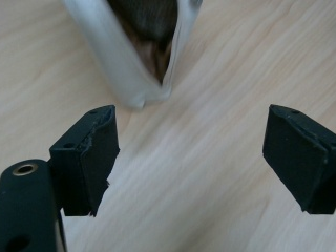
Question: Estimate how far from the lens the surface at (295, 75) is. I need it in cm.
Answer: 20.9

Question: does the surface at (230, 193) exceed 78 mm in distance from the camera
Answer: yes

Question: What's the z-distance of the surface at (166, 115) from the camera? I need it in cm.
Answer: 19.3

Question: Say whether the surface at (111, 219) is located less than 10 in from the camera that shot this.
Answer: yes

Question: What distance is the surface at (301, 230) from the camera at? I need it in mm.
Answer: 136

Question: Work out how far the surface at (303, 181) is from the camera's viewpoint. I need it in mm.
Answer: 78

